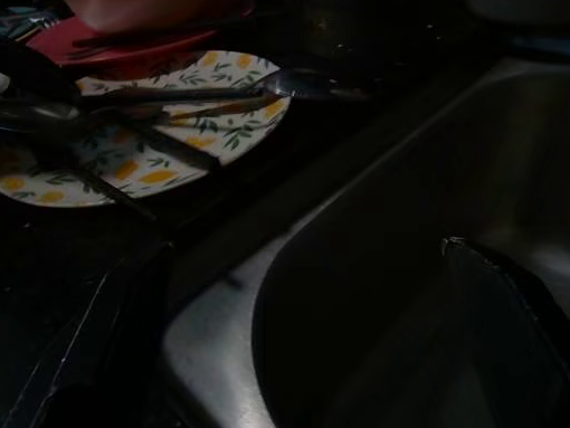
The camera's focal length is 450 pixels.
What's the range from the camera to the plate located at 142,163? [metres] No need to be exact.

About 0.24 m

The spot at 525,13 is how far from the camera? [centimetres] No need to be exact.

About 33 cm

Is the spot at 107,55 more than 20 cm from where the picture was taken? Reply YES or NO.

YES

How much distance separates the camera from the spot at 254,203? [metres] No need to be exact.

About 0.22 m

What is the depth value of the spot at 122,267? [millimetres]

About 87 mm

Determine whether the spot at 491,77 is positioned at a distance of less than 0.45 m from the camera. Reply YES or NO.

YES

